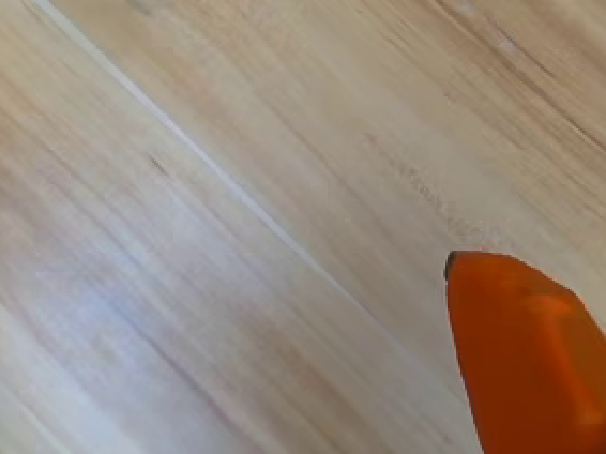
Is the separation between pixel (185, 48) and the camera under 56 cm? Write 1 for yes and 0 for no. 1
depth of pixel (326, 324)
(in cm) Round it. The camera is 30 cm from pixel (326, 324).
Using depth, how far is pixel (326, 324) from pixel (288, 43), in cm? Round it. Around 10 cm.
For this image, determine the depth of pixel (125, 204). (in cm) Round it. Depth: 30 cm.
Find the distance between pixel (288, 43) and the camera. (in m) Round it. Estimated at 0.30 m.
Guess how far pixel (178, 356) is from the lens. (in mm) The camera is 298 mm from pixel (178, 356).
